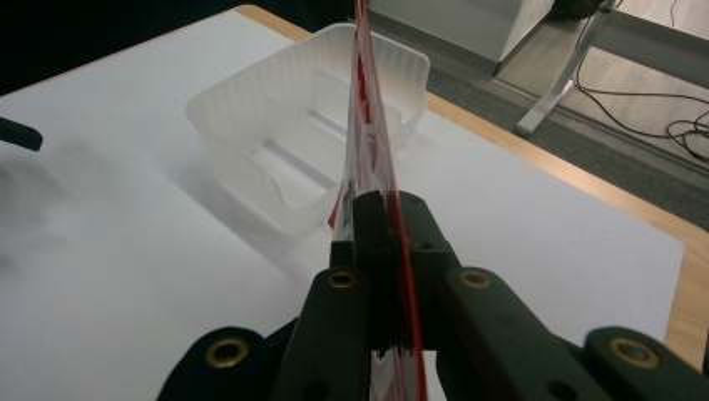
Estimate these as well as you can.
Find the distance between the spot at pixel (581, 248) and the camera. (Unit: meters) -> ~0.362 meters.
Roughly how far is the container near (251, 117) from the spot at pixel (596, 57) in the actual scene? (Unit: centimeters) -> ~209.9 centimeters.
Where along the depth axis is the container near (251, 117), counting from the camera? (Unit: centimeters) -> ~39.0 centimeters.
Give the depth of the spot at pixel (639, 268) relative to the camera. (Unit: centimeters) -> ~35.2 centimeters.
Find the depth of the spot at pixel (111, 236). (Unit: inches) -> ~13.3 inches.
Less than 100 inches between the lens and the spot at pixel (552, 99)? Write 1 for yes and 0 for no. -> 1
